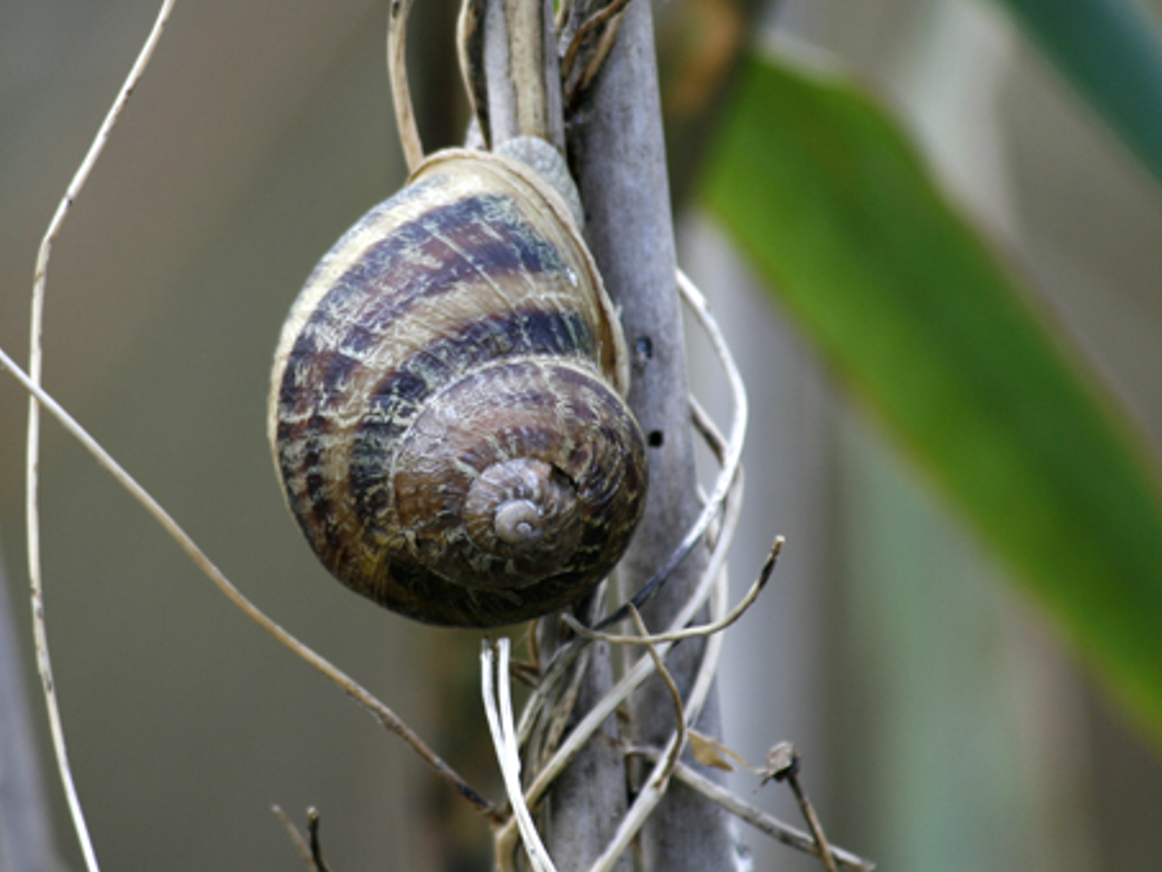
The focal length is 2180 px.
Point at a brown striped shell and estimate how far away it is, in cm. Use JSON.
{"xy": [460, 403], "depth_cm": 14.4}
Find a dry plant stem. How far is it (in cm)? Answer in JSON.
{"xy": [39, 293], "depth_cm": 14.3}
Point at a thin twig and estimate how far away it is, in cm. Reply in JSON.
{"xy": [227, 583], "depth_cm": 13.9}
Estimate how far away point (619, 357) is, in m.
0.147
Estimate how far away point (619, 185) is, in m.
0.148
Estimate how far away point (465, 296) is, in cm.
14.5
